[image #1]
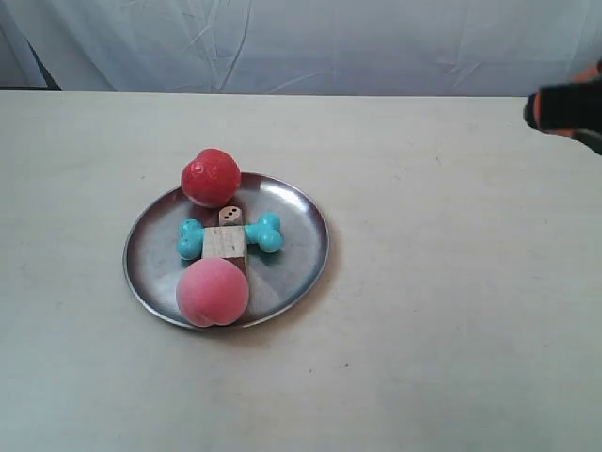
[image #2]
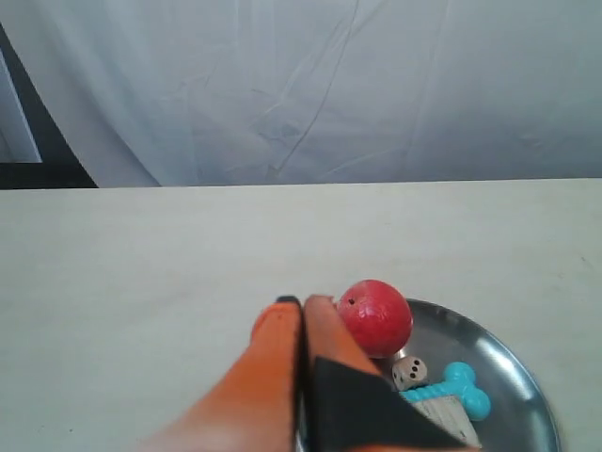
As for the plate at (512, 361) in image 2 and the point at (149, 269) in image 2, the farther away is the point at (149, 269) in image 2.
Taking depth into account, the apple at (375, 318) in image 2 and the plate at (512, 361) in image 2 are 17 cm apart.
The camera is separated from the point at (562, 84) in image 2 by 82 cm.
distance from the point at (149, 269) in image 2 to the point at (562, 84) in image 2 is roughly 75 cm
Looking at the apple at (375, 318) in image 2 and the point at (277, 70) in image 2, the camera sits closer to the apple at (375, 318) in image 2.
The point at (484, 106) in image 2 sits 84 cm from the camera.
